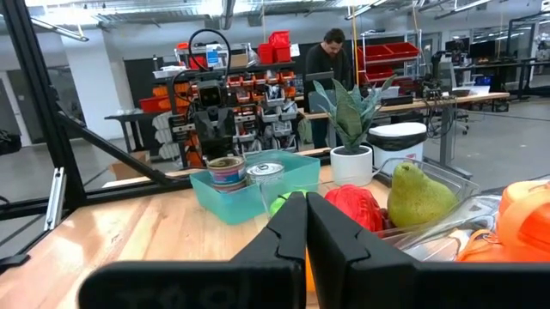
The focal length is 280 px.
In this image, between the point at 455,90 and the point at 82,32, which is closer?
the point at 455,90

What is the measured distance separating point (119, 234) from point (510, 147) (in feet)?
13.083

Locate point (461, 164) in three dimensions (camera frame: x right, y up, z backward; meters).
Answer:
(1.920, -0.080, -2.858)

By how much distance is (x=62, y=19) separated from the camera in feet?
14.656

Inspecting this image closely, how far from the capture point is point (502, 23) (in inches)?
187.08

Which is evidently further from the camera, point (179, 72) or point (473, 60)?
point (473, 60)

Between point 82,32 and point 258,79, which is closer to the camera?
point 258,79

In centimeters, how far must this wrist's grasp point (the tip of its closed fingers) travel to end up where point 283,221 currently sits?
3.2

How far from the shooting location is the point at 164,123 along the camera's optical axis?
268.3 cm

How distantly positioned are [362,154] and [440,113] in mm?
2585

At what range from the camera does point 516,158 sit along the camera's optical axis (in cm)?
283.3

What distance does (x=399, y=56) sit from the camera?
429.2cm

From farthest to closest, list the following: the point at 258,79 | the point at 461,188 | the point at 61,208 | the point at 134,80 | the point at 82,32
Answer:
1. the point at 82,32
2. the point at 134,80
3. the point at 258,79
4. the point at 61,208
5. the point at 461,188

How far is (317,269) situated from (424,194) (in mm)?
309

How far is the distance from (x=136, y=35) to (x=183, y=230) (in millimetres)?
5279

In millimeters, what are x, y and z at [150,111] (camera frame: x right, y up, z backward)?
(-1418, 515, -3139)

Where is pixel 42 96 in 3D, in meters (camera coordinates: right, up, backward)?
(-0.524, 0.135, -0.618)

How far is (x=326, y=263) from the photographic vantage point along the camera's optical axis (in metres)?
0.075

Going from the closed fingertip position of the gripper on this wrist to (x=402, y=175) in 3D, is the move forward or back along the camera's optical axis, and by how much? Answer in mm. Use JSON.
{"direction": "forward", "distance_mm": 234}

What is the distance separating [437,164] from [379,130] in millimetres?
1031

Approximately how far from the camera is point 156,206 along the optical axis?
65.1cm

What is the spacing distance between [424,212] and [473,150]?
3.577m

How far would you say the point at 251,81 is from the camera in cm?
227.5

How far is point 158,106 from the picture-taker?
9.854 ft

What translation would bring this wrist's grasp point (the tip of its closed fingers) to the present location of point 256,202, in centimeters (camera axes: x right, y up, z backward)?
(-4.8, -6.8, -41.8)

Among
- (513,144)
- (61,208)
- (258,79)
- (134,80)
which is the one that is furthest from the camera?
(134,80)

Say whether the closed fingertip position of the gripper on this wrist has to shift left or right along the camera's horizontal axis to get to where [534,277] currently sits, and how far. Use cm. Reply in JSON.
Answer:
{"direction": "right", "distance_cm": 2.2}
